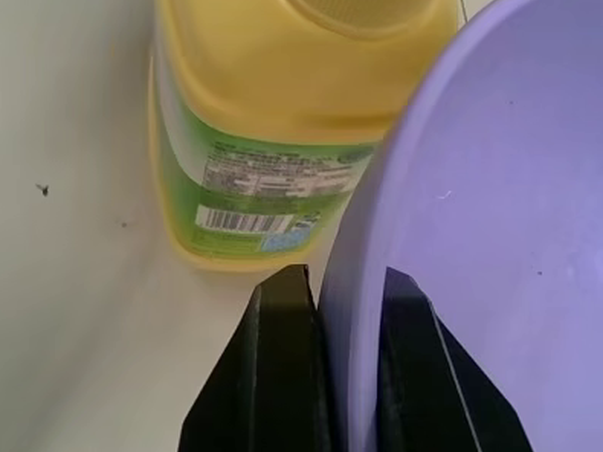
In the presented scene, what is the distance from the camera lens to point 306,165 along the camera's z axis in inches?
5.72

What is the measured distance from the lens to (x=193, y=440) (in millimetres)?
62

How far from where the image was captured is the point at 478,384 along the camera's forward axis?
0.218 ft

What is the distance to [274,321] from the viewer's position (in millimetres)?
71

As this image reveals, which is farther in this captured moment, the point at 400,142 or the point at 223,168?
the point at 223,168

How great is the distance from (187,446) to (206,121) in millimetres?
83

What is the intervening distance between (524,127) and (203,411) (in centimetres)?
8.6

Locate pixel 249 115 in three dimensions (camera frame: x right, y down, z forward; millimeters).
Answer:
(-11, -24, 130)

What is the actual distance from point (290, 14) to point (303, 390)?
0.298 ft

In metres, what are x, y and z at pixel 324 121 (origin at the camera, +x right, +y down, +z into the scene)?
(0.005, -0.023, 0.133)

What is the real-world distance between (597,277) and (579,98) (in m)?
0.043

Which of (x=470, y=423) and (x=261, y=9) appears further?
(x=261, y=9)

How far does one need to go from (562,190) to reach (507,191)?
0.015 m

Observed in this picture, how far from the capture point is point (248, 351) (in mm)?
68

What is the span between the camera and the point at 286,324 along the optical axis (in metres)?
0.070

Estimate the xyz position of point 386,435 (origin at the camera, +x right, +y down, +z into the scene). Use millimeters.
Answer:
(9, 22, 62)

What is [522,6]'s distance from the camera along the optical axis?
0.083 m

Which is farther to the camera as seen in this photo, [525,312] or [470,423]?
[525,312]

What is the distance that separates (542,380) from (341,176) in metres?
0.068

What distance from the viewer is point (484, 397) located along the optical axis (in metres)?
0.065

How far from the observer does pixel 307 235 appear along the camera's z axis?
0.658 ft
